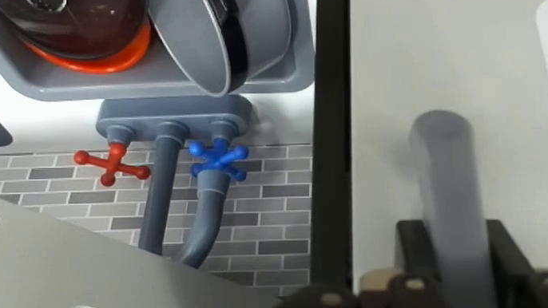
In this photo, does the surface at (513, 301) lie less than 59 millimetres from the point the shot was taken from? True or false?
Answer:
False.
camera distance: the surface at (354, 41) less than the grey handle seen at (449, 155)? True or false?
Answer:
False.
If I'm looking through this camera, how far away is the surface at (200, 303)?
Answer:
288 millimetres.
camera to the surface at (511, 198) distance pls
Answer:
198 millimetres.
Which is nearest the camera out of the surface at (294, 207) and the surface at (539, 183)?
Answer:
The surface at (539, 183).
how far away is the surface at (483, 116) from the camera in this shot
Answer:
217 millimetres.
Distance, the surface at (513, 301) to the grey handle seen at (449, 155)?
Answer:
54 millimetres.
